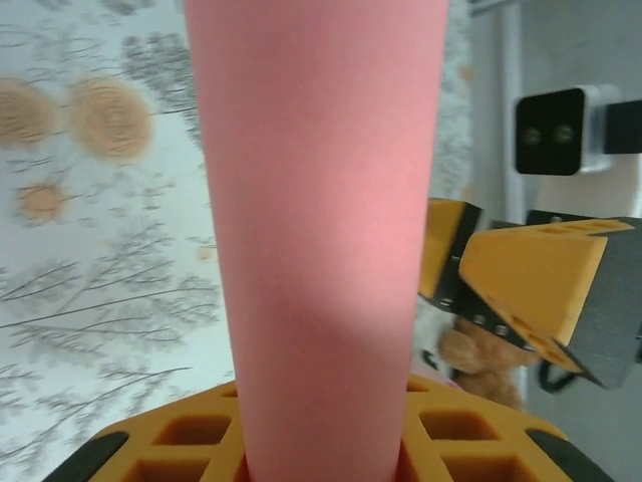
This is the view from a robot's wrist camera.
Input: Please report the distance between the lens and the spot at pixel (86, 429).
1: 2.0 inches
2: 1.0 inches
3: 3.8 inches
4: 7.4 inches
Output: 4
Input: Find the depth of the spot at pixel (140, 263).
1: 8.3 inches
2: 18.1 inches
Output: 1
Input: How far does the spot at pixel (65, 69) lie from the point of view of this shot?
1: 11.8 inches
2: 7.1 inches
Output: 2
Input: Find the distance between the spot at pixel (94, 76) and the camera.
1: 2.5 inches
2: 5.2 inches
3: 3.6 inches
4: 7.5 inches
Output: 4
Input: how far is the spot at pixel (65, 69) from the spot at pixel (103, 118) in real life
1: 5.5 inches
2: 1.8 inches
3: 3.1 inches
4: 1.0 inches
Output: 4
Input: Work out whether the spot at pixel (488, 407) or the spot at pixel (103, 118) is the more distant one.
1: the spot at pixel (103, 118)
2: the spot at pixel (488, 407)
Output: 1
